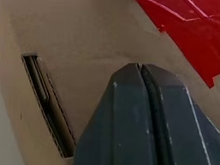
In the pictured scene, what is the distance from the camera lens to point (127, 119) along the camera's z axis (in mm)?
69

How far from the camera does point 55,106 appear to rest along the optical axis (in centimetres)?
9.6

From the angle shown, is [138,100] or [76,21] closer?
[138,100]

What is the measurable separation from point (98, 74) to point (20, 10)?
3.4 cm

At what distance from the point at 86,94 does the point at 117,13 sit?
3.8 centimetres

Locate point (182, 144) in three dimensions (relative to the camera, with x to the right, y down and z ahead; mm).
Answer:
(13, 11, 63)

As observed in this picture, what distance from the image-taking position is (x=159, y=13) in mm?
127

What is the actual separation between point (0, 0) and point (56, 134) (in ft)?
0.17

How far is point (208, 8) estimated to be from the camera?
0.442 feet

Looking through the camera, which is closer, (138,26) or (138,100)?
(138,100)

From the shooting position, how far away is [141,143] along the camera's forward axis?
0.06 metres

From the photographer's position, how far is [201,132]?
0.07 meters

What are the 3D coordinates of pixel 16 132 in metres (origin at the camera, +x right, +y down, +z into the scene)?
(-0.037, 0.020, 0.136)

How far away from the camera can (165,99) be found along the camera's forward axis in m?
0.07

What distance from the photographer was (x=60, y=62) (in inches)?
4.04

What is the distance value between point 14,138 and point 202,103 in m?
0.08

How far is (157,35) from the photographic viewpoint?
121 millimetres

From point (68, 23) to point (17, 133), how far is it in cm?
5.2

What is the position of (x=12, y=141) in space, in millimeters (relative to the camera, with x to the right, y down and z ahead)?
(-40, 24, 140)

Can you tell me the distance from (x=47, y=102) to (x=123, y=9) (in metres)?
0.05
